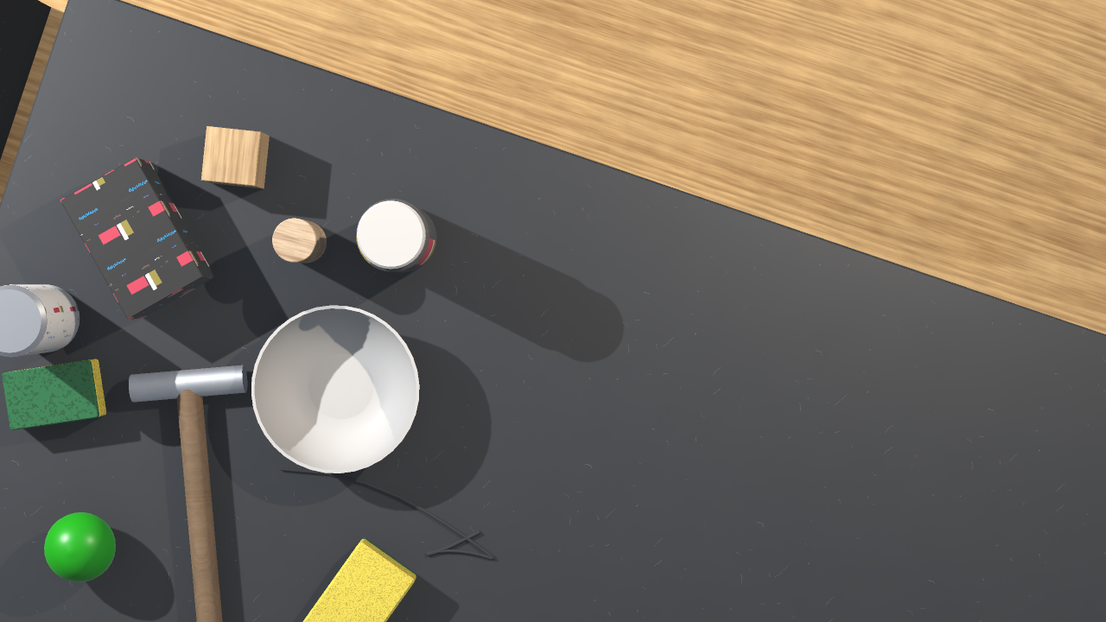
Prompt: If I'm looking through this camera, how far away is the can located at (35, 319)? Report lengths in m. Number only.
Response: 1.64

Prompt: How far does the sponge located at (54, 394) lie from the point of view of this shot? Report lengths in m. Number only.
Response: 1.73

Prompt: Checking: how far is the jar located at (396, 236) from my camera right now? Report lengths in m. Number only.
Response: 1.63

Prompt: Tell me the distance from the viewpoint to the cylinder located at (299, 241). Report lengths in m. Number only.
Response: 1.69

Prompt: Depth estimate for the spot at (537, 166), please. Report lengths in m. Number only.
Response: 1.76

Prompt: What depth does the camera see the spot at (1049, 441) at? Report lengths in m. Number only.
Response: 1.76

Prompt: From where this photo was taken, how far away is the spot at (416, 156)? Report lengths in m. Number only.
Response: 1.76

